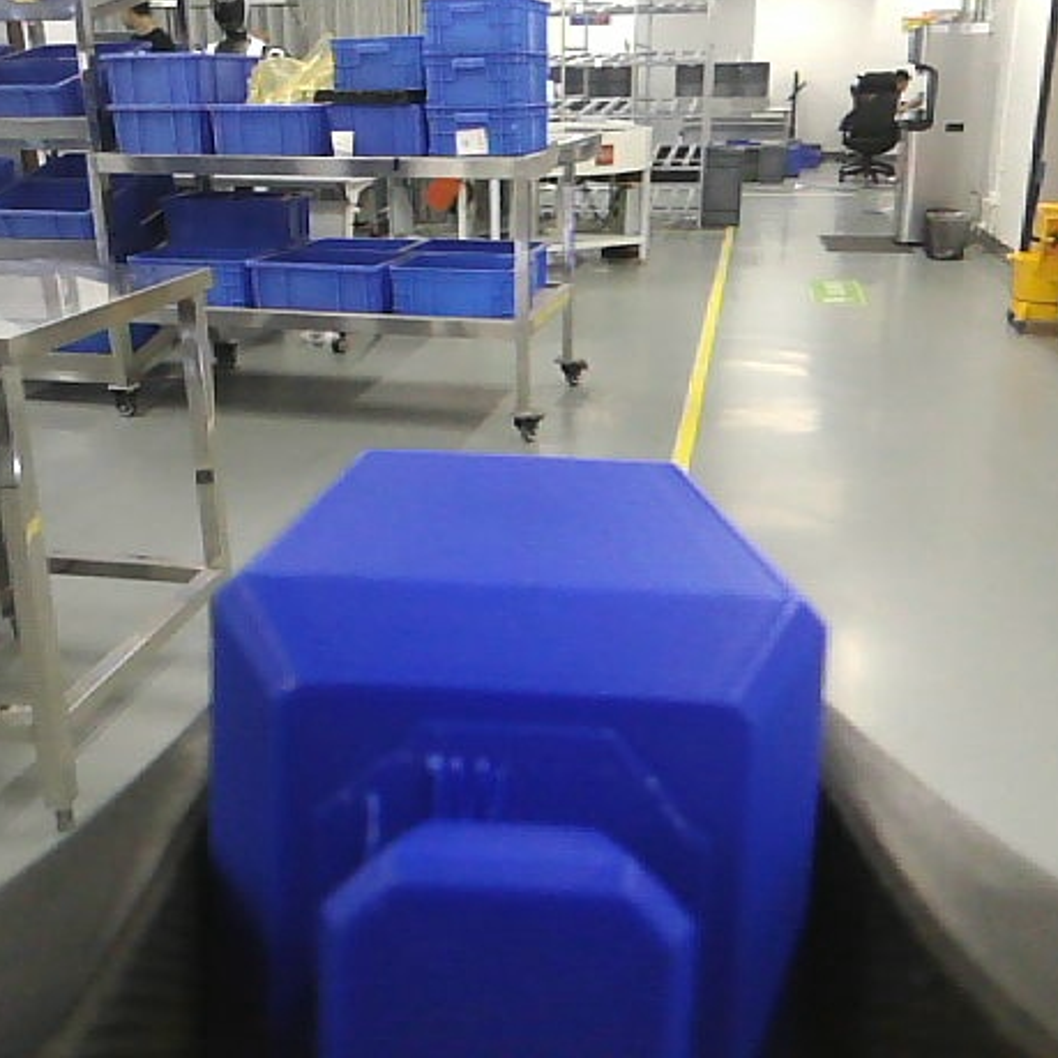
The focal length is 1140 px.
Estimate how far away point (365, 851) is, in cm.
8.0
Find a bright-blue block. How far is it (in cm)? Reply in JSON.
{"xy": [480, 637], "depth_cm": 8.2}
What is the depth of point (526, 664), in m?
0.079
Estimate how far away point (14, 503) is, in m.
1.579
